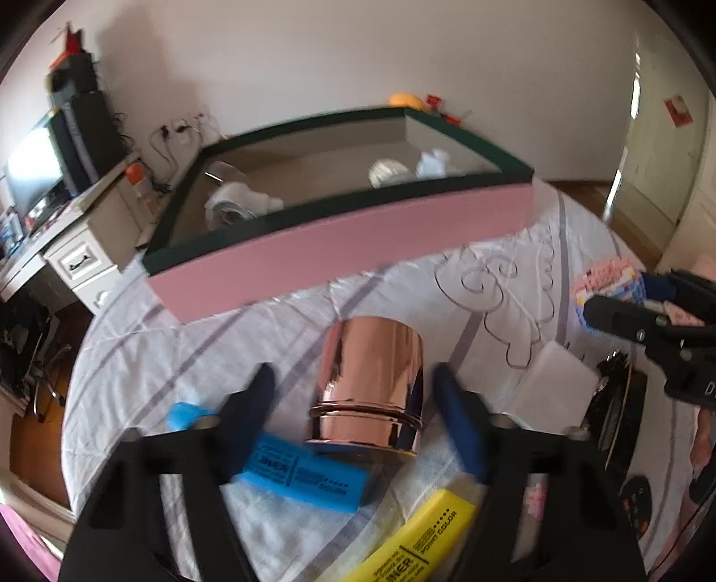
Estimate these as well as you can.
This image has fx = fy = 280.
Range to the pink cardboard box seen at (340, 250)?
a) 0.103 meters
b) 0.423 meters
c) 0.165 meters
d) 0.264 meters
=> c
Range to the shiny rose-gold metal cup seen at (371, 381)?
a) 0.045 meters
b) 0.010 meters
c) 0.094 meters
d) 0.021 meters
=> c
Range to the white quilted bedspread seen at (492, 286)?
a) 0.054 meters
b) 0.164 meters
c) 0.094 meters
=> b
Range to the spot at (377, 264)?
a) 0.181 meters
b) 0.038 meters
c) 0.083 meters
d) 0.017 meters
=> a
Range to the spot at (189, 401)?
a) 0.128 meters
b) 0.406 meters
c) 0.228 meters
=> a
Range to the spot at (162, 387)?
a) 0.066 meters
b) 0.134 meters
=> b
